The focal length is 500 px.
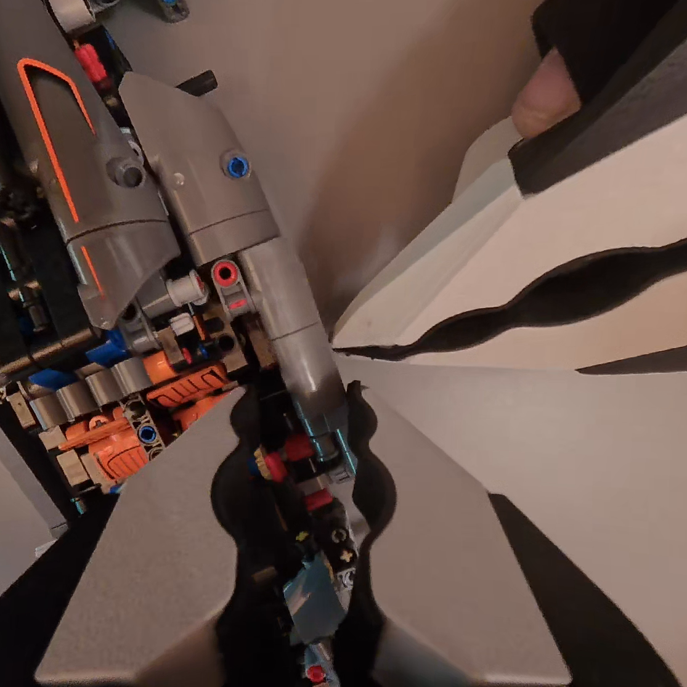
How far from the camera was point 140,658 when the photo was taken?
55mm

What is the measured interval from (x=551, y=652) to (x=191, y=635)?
4.8 centimetres

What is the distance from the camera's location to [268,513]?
13.6cm

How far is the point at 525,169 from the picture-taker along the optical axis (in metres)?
0.106

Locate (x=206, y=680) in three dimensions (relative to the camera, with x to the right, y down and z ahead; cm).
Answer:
(-1.9, 4.8, 6.0)

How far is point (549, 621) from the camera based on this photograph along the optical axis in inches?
2.59

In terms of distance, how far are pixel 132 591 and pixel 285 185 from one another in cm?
14.6

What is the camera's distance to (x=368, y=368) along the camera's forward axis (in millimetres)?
185

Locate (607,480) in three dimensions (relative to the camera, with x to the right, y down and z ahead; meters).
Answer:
(0.100, 0.056, 0.192)

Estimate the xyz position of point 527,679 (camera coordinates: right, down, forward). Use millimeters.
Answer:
(23, 43, 57)

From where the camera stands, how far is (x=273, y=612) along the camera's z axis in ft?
0.446

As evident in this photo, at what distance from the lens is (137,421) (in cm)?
13.2

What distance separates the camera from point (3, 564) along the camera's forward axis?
0.175 metres

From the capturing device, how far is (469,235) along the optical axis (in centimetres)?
11.4
